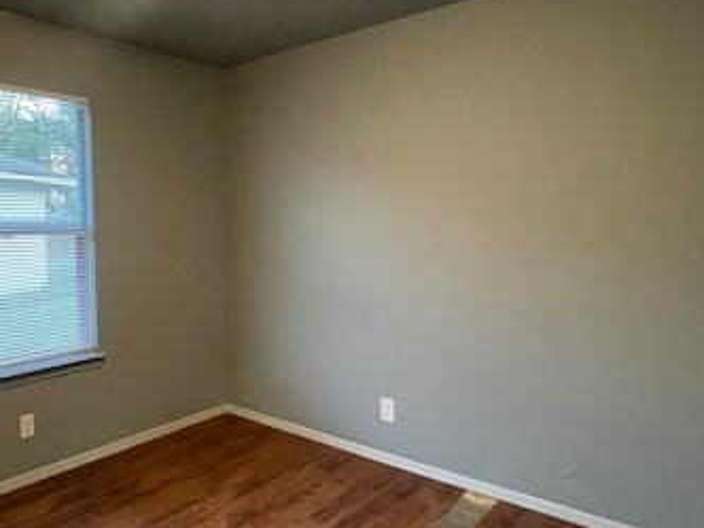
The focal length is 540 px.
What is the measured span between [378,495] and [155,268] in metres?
1.83

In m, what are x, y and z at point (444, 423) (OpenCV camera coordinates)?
(0.44, 0.83, 3.08)

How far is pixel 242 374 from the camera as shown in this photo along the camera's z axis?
3.83 m

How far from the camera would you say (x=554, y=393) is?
280cm

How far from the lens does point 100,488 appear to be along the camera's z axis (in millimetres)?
2658

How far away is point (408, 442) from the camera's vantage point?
320 centimetres

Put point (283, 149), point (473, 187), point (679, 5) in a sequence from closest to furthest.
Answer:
point (679, 5) → point (473, 187) → point (283, 149)

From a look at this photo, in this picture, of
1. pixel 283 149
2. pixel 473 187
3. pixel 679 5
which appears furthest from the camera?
pixel 283 149

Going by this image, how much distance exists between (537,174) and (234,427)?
2.40 meters

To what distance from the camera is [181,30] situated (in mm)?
2919

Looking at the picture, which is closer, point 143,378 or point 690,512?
point 690,512

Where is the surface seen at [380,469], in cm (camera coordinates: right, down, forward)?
(11, 114, 318)

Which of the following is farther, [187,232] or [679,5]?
[187,232]

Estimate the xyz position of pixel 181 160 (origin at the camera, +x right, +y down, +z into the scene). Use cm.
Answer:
(-115, -70, 344)

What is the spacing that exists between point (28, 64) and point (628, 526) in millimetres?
3551

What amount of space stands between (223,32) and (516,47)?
5.08 feet

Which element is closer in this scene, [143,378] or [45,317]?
[45,317]

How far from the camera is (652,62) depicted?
250cm

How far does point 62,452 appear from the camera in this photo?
2.79 meters

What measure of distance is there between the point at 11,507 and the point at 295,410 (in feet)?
5.74

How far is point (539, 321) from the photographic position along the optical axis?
281 cm

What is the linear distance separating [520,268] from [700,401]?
2.72ft

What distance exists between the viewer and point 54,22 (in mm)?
2605
